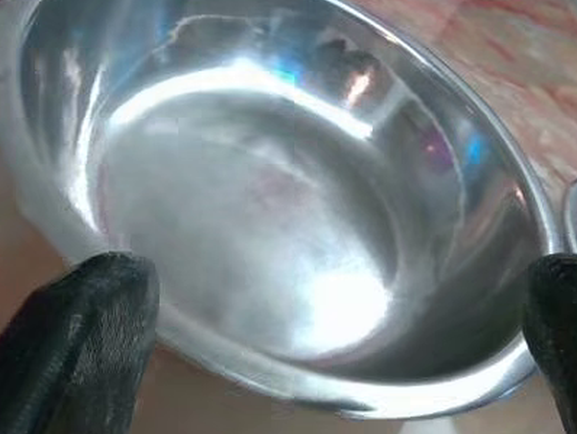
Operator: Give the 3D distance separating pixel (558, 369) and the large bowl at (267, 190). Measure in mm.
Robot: 126 mm.
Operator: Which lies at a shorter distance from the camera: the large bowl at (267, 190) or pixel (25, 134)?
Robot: Pixel (25, 134).
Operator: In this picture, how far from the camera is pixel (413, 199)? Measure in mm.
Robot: 219 mm.
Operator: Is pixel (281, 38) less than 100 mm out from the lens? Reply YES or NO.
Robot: NO.
